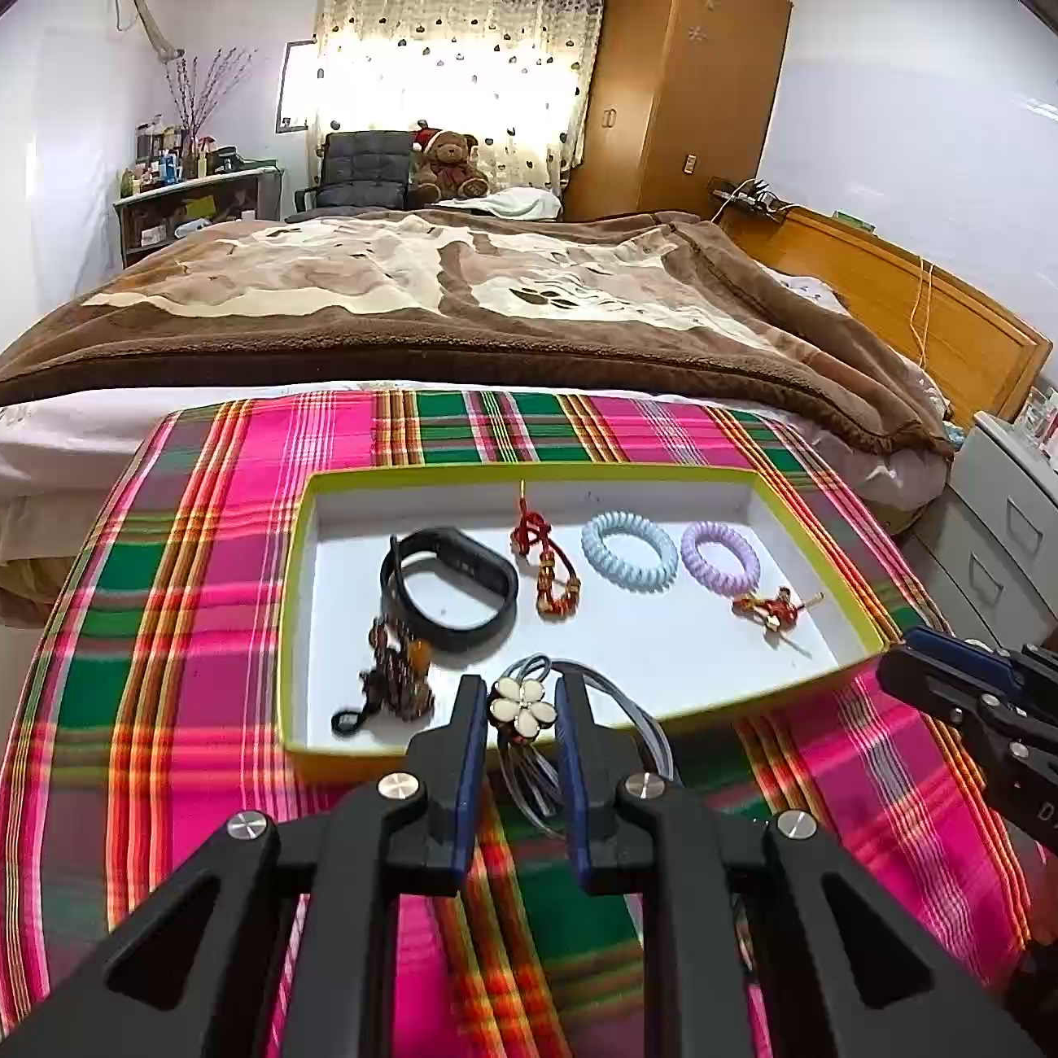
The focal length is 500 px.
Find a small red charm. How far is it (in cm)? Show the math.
Pixel: (532, 531)
Opposite edges: (519, 499), (566, 616)
Apparent size = sqrt((566 - 519)^2 + (616 - 499)^2) = 126 px
Physical size: about 6.2 cm
Distance = focal length * physical size / apparent size = 500 * 6.2 / 126 = 24.6 cm
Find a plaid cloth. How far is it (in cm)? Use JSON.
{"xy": [143, 736], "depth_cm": 15.3}
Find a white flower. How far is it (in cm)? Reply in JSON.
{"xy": [518, 706], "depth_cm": 11.6}
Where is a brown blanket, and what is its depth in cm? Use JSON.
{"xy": [654, 303], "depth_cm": 98.1}
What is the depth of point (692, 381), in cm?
53.3
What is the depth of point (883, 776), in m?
0.188
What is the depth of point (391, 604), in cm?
20.9
